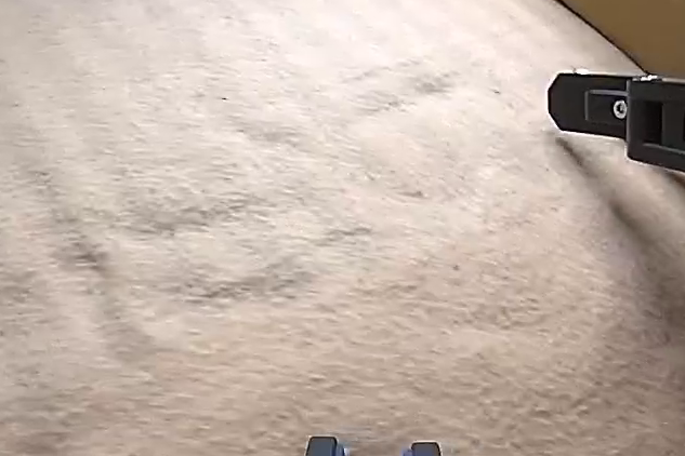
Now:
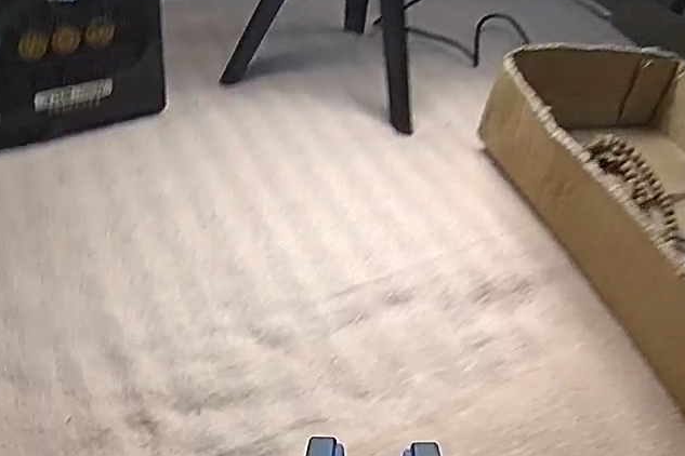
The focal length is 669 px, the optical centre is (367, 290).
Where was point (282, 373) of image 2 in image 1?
[291, 173]
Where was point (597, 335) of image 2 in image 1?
hidden
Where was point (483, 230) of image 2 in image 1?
[514, 20]
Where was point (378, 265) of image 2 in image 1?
[397, 49]
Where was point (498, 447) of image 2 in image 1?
[617, 255]
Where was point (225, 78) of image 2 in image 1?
out of view
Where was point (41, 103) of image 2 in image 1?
out of view
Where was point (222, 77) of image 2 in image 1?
out of view
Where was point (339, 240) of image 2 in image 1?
[339, 25]
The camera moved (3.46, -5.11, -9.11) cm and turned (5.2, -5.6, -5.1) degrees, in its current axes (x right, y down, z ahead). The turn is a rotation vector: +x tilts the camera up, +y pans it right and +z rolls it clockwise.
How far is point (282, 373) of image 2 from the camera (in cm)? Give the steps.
Same point in image 1: (291, 173)
Lens distortion: small
Without the rotation = (291, 173) rotated by (-5.2, 5.6, 5.1) degrees = (365, 232)
Parallax in y = 232 − 373 = -141 px
Pixels from centre = 232 − 290 = -58 px
Depth = (focal length × move down − pixels from centre × move ahead) ÷ parallax = (669 × (-5.11) − (-58) × (-9.11)) ÷ (-141) = (-3418.59 − 528.38) ÷ (-141) = -3946.97 ÷ (-141) = 28.0 cm
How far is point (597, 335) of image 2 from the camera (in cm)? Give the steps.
Same point in image 1: hidden, so can't triangulate
Estimated depth ≈ 31.4 cm
